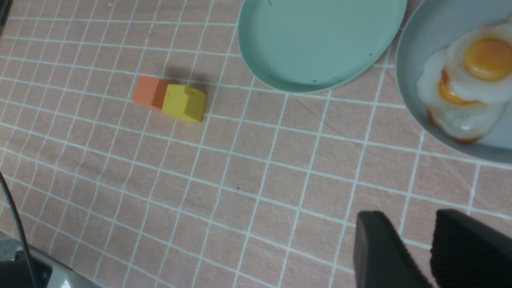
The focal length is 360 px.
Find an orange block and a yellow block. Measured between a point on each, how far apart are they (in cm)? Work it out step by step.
Orange block: at (152, 86), depth ~ 44.9 cm
Yellow block: at (185, 99), depth ~ 42.4 cm
Offset in the image plane ~ 5.1 cm
Depth offset = 44.9 - 42.4 = 2.5 cm
Total distance = sqrt(offset in the image plane**2 + depth offset**2) = sqrt(5.1**2 + 2.5**2) = 5.7 cm
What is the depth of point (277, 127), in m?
0.401
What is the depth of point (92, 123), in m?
0.537
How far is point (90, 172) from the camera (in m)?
0.516
